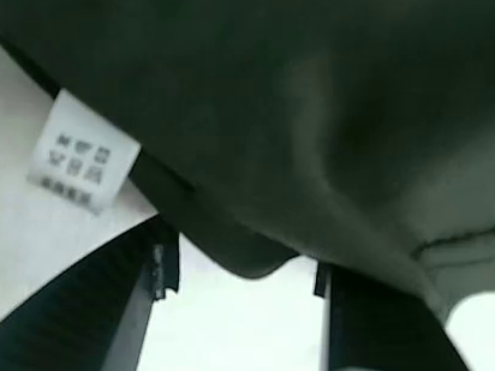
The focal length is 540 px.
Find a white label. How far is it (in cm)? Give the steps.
Position in the image: (84, 155)
Edges: (42, 133), (126, 176)
Size in the image = sqrt((126 - 42)**2 + (176 - 133)**2) = 94 px
Physical size ~ 2.1 cm
Depth = focal length * physical size / size in the image = 540 * 2.1 / 94 = 12.1 cm
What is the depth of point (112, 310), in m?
0.097
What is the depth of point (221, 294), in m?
0.137
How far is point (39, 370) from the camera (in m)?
0.082
